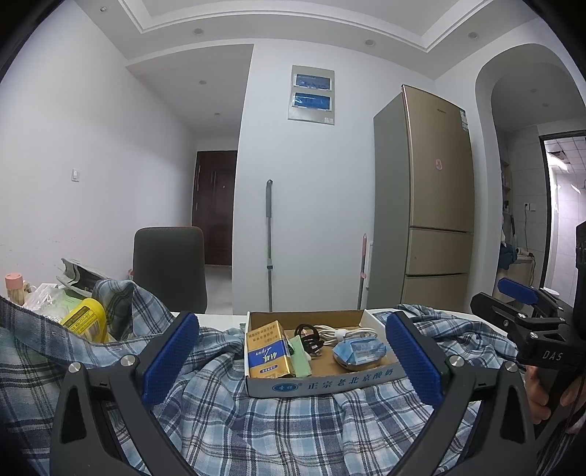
### Distance of the yellow-and-blue carton located at (268, 349) relative to the gold fridge located at (432, 205)?
(a) 1119 mm (b) 538 mm
a

### Is the blue-and-white checked shirt located at (255, 421) or the surface at (266, 181) the nearer one?
(a) the blue-and-white checked shirt located at (255, 421) (b) the surface at (266, 181)
a

### At what distance from the camera does the gold fridge located at (432, 205) appear?
(a) 2019 mm (b) 1007 mm (c) 502 mm (d) 4048 mm
b

### how far the blue-and-white checked shirt located at (255, 421) from the surface at (269, 175)
(a) 1394 mm (b) 3001 mm (c) 300 mm (d) 647 mm
a

### Now find how far the dark chair located at (169, 267) is from the shallow open box located at (323, 382).
(a) 932 mm (b) 118 mm (c) 235 mm (d) 468 mm
a

### Need depth of the surface at (455, 298) from the camera.
(a) 2836 mm (b) 1104 mm (c) 689 mm (d) 1770 mm
b

### How far apart are the surface at (266, 181) and the surface at (270, 276) in real space, point to point?
(a) 624 mm (b) 337 mm (c) 182 mm
a

